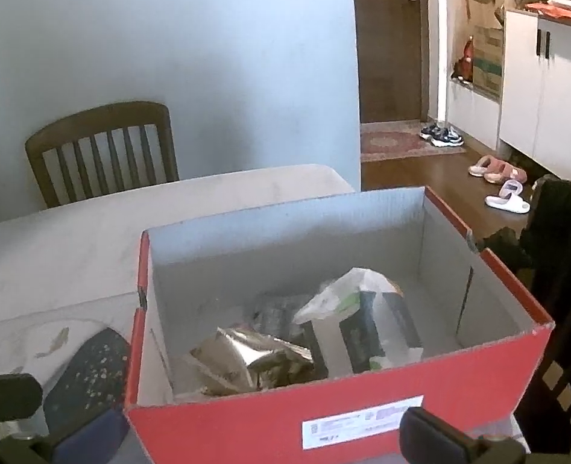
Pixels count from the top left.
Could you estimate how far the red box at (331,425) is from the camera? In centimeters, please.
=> Somewhere near 26.0 cm.
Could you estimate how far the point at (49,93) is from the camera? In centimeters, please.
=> Somewhere near 118.8 cm.
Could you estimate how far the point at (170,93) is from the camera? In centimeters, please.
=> Somewhere near 128.7 cm.
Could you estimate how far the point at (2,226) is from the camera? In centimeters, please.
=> Somewhere near 69.9 cm.
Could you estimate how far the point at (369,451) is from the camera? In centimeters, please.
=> Somewhere near 29.0 cm.
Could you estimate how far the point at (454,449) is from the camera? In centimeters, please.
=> Somewhere near 8.9 cm.
